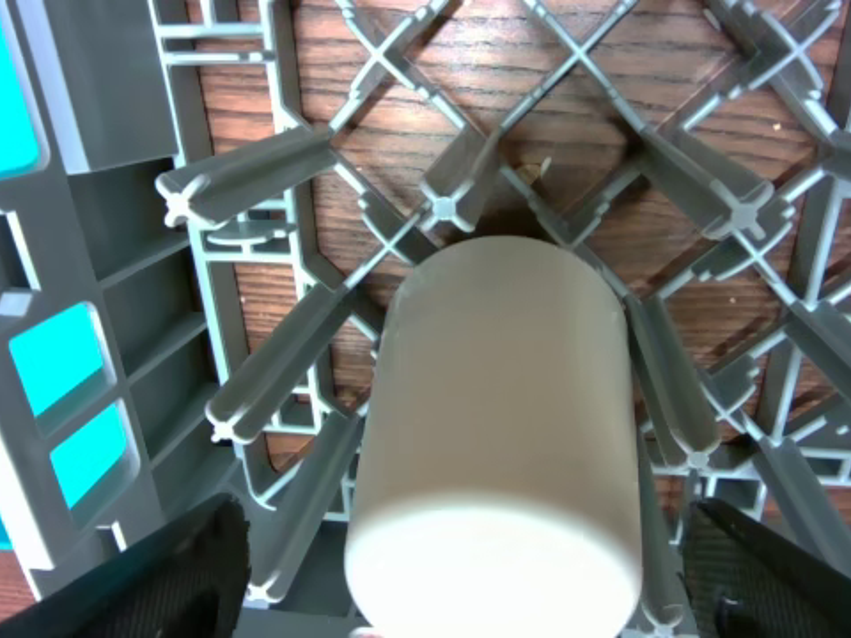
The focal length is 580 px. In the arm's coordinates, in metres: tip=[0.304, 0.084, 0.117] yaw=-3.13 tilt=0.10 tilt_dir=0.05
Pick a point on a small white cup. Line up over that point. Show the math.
Small white cup: at (497, 442)
Going straight down, the gripper lands at: (467, 501)
Error right in the image ~ 0.005 m
Error up in the image ~ 0.006 m
Image right, in the arm's axes = (cos(yaw), sin(yaw)) = (cos(-3.13), sin(-3.13)) = (-1.000, -0.012)
Image up, in the arm's axes = (-sin(yaw), cos(yaw)) = (0.012, -1.000)
Move = error right * image right + error up * image up = 0.005 * (-1.000, -0.012) + 0.006 * (0.012, -1.000) = (-0.005, -0.006) m
New position = tip + move = (0.304, 0.084) + (-0.005, -0.006) = (0.299, 0.078) m
Length of the move = sqrt((-0.005)**2 + (-0.006)**2) = 0.008 m
Already lined up (within 0.02 m)? 0.008 < 0.02, so yes
